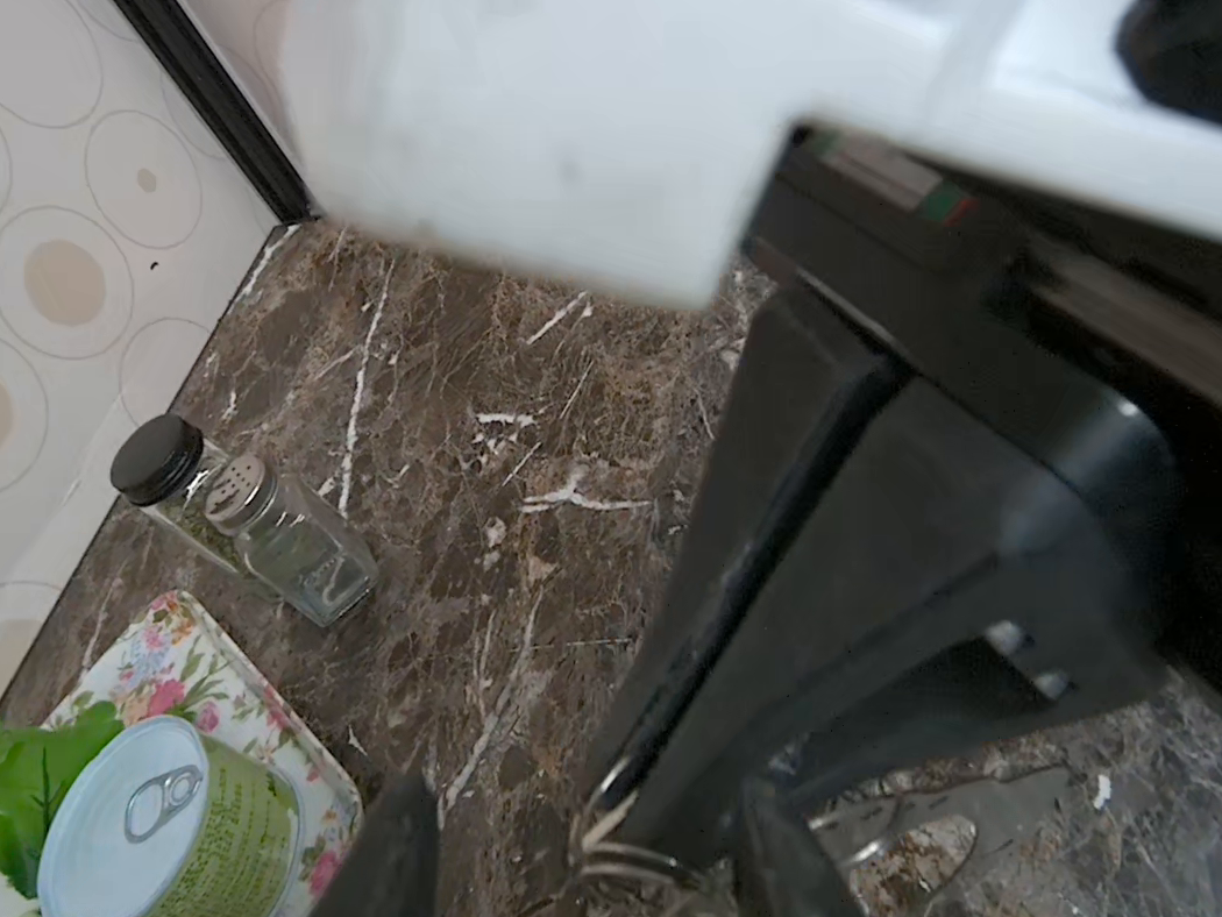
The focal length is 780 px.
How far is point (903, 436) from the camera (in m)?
0.084
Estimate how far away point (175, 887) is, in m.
0.282
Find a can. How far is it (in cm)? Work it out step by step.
Position in the image: (173, 844)
Edges: (61, 804), (279, 898)
Size in pixels = sqrt((279 - 61)^2 + (898 - 804)^2) = 237 px
Physical size: about 9.3 cm
Depth = focal length * physical size / size in pixels = 780 * 9.3 / 237 = 30.6 cm
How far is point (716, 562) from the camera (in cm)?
10.4
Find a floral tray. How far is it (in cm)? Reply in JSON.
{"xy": [173, 663], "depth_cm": 42.7}
